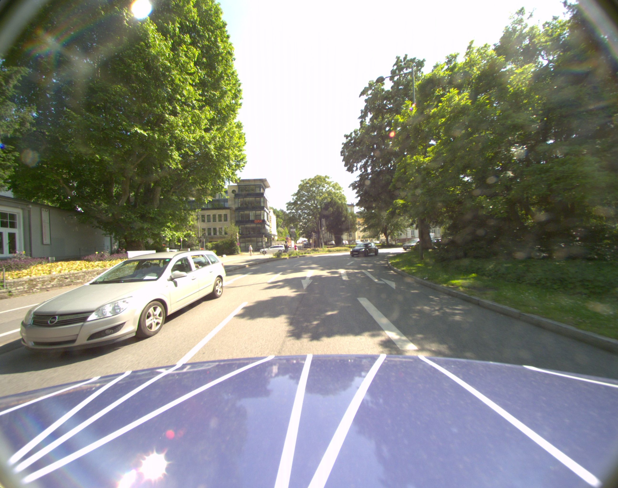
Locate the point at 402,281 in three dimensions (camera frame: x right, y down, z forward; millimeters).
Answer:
(3810, 1449, 9005)

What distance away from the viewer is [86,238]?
23.3 m

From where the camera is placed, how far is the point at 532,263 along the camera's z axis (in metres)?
7.26

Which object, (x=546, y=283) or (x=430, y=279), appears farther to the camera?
(x=430, y=279)

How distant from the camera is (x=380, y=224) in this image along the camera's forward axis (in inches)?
1815

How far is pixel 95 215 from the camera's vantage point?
70.9 ft

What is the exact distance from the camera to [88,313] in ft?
10.9

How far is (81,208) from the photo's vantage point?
19945 mm

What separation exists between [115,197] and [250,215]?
3669 cm

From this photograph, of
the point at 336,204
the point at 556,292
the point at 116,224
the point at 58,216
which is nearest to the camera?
the point at 556,292

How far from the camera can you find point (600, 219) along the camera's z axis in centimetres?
1378

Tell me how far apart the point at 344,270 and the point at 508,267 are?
7075mm

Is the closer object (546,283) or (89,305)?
(89,305)

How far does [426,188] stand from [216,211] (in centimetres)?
5356

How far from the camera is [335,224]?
169 feet

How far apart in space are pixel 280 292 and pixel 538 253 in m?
9.74

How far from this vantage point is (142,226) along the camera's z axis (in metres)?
21.8

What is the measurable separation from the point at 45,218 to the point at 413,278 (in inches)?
1144

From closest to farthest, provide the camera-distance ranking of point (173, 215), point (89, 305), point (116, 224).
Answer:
point (89, 305), point (116, 224), point (173, 215)

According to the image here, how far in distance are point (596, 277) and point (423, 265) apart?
676 centimetres

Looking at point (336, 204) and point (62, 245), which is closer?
point (62, 245)

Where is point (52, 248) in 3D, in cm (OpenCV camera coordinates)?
(-2305, 18, 1943)

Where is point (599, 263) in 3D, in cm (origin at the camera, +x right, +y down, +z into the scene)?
(950, 57, 714)
